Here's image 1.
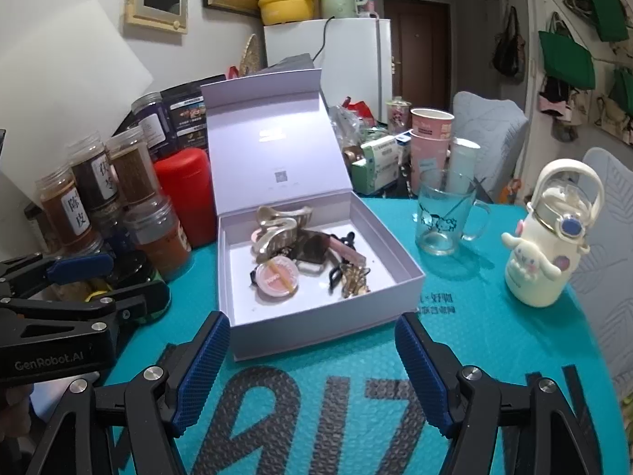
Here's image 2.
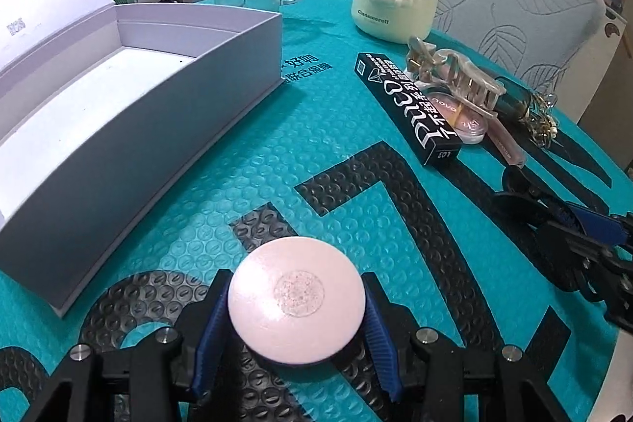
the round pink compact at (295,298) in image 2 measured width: 4.8 centimeters
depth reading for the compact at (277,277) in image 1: 35.2 centimeters
